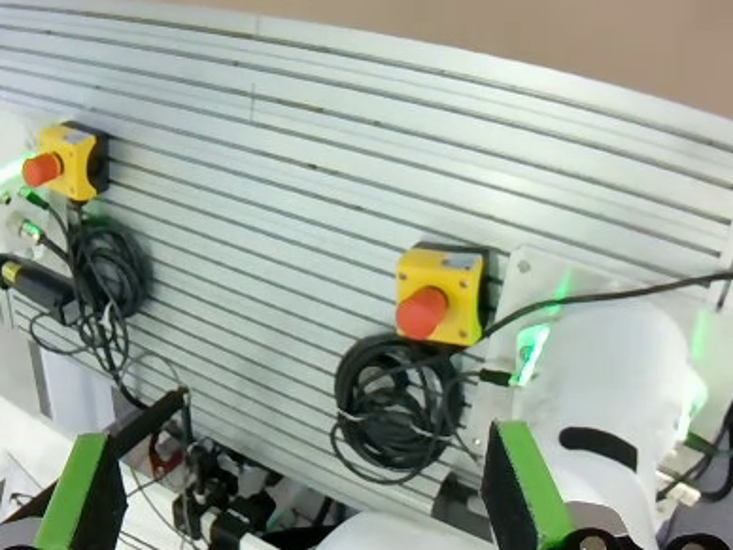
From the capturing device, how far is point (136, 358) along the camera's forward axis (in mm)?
945

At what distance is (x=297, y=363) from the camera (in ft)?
2.650

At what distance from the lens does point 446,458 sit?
74.1 centimetres

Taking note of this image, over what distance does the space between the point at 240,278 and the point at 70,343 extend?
38.3 centimetres

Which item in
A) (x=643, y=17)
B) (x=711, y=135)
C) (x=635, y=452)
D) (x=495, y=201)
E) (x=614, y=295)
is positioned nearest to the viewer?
(x=643, y=17)

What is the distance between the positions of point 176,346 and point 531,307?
19.65 inches

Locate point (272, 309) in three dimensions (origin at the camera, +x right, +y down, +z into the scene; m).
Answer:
(-0.108, 0.040, 0.793)

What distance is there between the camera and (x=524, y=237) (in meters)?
0.616

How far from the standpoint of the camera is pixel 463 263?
610mm

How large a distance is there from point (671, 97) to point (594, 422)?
22.1 centimetres

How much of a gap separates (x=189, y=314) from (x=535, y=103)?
20.34 inches

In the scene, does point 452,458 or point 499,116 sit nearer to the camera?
point 499,116

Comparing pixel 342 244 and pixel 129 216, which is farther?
pixel 129 216

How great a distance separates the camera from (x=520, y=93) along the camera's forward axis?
56.4 centimetres

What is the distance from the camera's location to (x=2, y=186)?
0.803 metres

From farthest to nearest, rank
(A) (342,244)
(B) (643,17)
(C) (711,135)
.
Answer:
1. (A) (342,244)
2. (C) (711,135)
3. (B) (643,17)

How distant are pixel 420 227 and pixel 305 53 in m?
0.201

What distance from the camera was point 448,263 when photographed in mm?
613

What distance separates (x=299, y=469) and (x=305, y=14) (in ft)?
1.972

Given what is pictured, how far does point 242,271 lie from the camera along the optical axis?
2.590 ft

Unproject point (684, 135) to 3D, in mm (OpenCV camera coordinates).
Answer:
(263, -111, 515)

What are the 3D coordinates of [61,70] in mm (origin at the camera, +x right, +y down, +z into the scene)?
(-386, -261, 791)

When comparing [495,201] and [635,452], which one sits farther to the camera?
[495,201]
